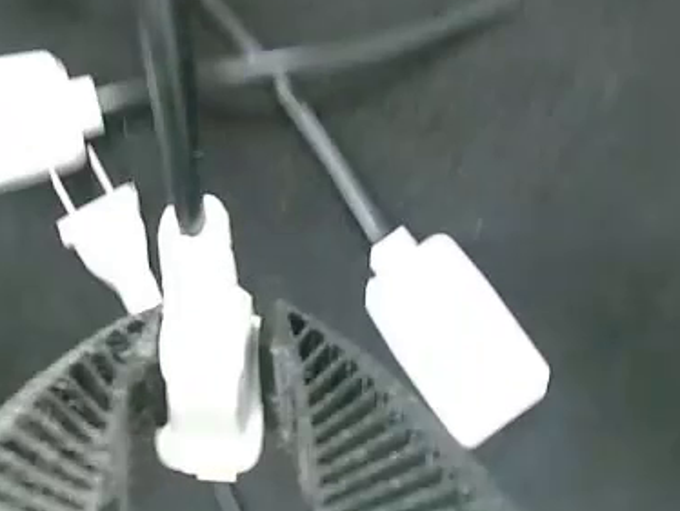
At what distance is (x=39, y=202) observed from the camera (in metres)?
0.242

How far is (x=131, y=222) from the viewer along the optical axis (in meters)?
0.242

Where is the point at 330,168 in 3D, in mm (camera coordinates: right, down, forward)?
(-3, -26, 241)

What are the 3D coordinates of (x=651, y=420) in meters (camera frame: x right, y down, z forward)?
(0.089, 0.047, 0.251)

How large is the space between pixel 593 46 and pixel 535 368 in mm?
96

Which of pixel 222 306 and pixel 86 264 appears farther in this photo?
pixel 86 264

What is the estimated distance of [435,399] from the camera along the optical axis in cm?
23.0

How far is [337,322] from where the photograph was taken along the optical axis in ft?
0.809

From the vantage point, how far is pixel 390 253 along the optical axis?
0.235 metres

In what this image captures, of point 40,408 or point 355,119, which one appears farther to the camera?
point 355,119

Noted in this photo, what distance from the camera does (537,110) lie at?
248 mm

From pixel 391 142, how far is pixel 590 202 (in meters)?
0.060

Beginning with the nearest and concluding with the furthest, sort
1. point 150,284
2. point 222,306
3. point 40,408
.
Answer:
point 40,408
point 222,306
point 150,284

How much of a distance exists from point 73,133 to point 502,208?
0.127 meters

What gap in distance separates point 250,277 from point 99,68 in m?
0.078

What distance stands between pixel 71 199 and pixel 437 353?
0.116 metres

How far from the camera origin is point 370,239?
9.57 inches

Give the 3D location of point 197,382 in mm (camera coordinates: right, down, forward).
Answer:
(-20, 18, 118)

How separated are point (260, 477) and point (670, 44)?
174 mm

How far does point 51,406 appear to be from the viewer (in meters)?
0.102

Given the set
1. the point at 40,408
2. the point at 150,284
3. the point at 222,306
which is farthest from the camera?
the point at 150,284

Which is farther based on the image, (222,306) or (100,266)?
(100,266)

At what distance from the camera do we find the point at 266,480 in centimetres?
24.6
